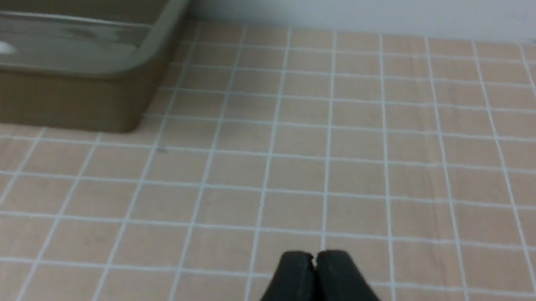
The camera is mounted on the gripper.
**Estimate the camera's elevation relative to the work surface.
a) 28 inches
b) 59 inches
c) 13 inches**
c)

